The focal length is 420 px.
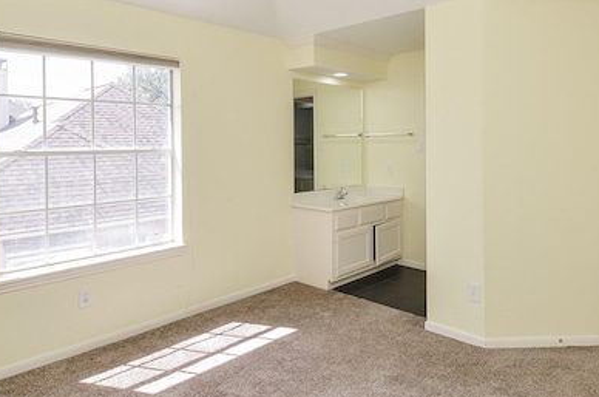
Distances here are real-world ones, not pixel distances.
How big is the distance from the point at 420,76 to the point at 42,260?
364cm

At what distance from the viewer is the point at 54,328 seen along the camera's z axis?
2.96 metres

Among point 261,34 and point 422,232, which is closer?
point 261,34

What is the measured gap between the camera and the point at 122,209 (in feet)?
10.8

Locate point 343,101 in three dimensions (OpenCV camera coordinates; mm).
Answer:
(531, -1144, 4700)

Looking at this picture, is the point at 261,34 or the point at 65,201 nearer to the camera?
the point at 65,201

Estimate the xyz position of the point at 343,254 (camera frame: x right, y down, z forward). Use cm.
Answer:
(45, 51, 403)

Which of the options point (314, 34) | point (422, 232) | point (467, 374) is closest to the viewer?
point (467, 374)

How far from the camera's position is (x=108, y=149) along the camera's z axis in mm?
3153

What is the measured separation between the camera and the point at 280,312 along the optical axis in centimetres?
352

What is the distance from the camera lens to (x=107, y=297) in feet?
10.3

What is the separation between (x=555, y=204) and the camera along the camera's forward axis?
2.62m

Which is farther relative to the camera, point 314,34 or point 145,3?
point 314,34

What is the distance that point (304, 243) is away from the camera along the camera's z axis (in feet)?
13.8

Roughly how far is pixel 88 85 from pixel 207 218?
1.32 metres

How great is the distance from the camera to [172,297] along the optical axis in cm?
347

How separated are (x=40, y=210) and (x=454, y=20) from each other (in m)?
3.02

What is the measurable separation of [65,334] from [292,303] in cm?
161

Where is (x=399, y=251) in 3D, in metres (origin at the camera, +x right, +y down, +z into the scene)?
(1.15, 0.58, 4.69)

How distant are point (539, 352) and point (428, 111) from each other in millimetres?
1756

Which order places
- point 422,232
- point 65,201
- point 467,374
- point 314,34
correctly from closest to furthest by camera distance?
point 467,374, point 65,201, point 314,34, point 422,232

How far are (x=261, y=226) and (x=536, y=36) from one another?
9.12 feet

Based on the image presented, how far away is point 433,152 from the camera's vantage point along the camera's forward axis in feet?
9.58
